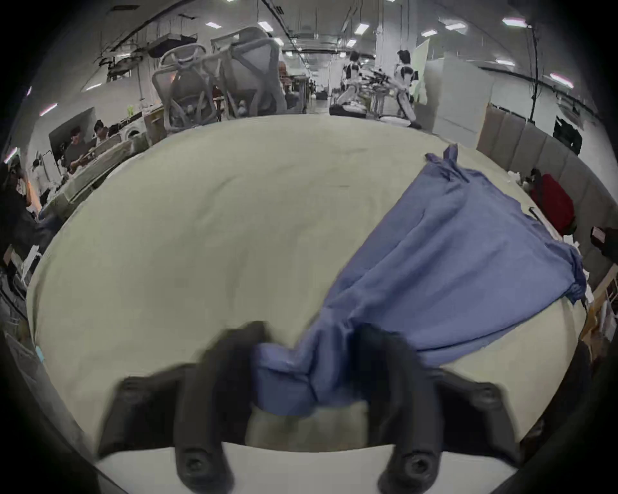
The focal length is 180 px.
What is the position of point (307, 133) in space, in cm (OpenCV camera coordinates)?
(-0.7, -31.4, 44.2)

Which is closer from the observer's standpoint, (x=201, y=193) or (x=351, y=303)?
(x=351, y=303)

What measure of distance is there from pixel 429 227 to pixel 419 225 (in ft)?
0.069

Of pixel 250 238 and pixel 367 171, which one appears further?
pixel 367 171

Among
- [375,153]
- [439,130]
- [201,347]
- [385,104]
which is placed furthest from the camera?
[385,104]

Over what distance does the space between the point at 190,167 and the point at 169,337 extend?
35.1 centimetres

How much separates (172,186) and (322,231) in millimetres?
283

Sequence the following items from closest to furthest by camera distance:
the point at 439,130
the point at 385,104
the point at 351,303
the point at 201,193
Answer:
1. the point at 351,303
2. the point at 201,193
3. the point at 439,130
4. the point at 385,104

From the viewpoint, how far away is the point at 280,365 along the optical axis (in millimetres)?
99

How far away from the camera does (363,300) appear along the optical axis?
0.453 ft

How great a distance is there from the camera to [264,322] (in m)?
0.113

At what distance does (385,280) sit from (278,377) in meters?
0.115

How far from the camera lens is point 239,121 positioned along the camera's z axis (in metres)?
0.707

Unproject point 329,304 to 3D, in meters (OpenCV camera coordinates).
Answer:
(0.014, 0.040, 0.126)

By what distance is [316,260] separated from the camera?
15.0 centimetres

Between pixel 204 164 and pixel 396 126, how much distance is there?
837 millimetres

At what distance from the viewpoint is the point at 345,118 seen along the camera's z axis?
70.7 cm

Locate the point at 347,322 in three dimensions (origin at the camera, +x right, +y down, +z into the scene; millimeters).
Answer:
(28, 56, 127)

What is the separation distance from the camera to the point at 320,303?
124 mm

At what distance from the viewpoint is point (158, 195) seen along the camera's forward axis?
0.237m

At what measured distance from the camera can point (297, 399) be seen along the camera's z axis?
92 millimetres

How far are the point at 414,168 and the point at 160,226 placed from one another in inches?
17.42

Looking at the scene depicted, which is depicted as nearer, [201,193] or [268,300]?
[268,300]
